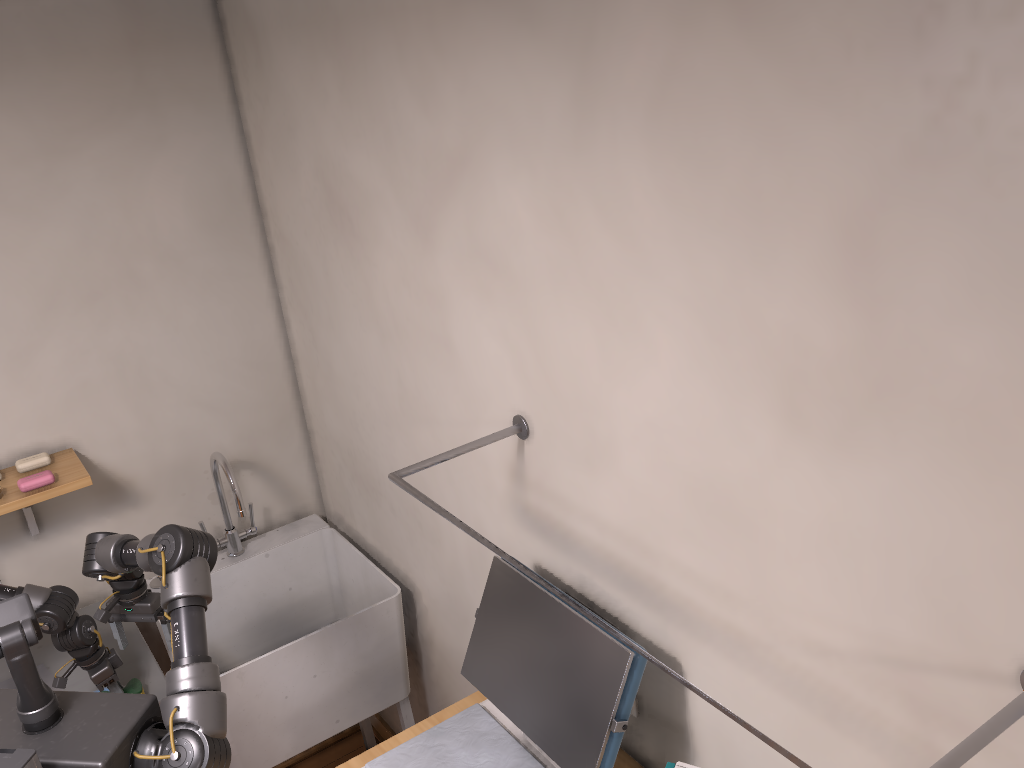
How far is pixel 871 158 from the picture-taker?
1.023 m

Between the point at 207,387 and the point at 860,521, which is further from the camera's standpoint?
the point at 207,387

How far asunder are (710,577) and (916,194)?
0.704m

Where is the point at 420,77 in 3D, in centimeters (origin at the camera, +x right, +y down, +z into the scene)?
(-16.7, -56.0, 175.8)

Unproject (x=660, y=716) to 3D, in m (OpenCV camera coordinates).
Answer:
(0.267, 0.598, 1.729)

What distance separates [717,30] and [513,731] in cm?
134.9

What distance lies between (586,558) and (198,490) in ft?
4.868

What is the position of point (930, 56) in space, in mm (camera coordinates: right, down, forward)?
(407, -318, 934)

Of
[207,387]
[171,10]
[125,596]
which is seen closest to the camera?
[125,596]

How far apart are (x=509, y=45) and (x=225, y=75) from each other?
1.352 metres

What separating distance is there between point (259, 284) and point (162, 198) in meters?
0.358

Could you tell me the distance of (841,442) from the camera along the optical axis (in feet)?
3.862

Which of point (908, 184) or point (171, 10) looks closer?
point (908, 184)

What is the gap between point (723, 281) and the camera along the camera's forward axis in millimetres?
1263

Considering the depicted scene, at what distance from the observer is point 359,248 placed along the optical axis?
2.222m

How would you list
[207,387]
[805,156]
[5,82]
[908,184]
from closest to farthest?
[908,184] < [805,156] < [5,82] < [207,387]

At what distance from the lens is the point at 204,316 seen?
8.871 ft

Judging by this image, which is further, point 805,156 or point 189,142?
point 189,142

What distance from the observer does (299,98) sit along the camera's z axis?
7.385 ft

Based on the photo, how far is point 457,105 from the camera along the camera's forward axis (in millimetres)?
1681

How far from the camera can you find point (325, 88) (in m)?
2.114

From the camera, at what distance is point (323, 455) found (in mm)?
2918

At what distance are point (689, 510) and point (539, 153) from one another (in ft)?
1.986
